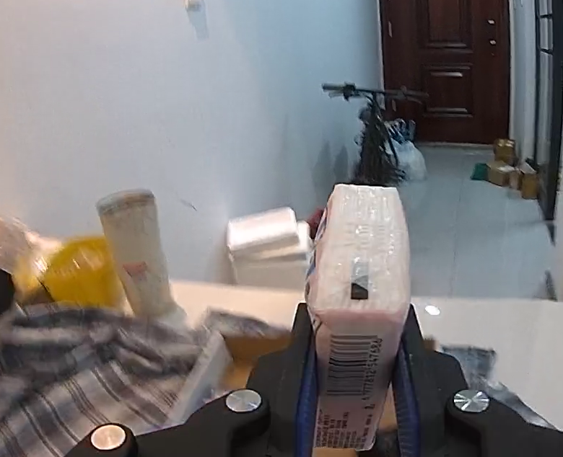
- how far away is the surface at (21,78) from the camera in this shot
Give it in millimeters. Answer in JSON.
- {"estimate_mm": 796}
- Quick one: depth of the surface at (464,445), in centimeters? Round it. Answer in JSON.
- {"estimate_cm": 6}
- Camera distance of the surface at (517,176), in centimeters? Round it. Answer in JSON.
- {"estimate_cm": 275}
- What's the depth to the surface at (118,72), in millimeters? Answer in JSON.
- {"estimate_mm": 1068}
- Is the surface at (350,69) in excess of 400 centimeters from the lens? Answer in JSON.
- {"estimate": false}
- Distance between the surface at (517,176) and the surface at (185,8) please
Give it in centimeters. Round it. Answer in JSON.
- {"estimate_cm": 247}
